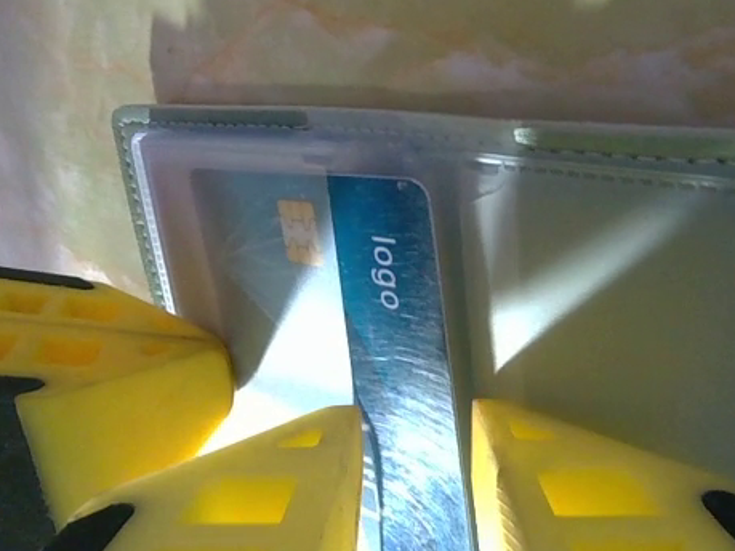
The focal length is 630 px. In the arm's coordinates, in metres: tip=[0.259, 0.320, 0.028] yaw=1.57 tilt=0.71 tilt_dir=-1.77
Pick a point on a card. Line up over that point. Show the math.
Card: at (404, 332)
Spot straight below the gripper: (445, 408)
Gap right in the image ~ -0.008 m
Gap up in the image ~ 0.011 m
Image right, in the arm's axes = (cos(yaw), sin(yaw)) = (cos(1.57), sin(1.57)) = (0.001, 1.000)
Image up, in the arm's axes = (-sin(yaw), cos(yaw)) = (-1.000, 0.001)
Move = gap right * image right + gap up * image up = -0.008 * (0.001, 1.000) + 0.011 * (-1.000, 0.001) = (-0.011, -0.008) m
New position = tip + move = (0.259, 0.320) + (-0.011, -0.008) = (0.248, 0.312) m
Length of the move = sqrt((-0.011)**2 + (-0.008)**2) = 0.014 m
Lined up to begin with (within 0.02 m)? 0.014 < 0.02, so yes
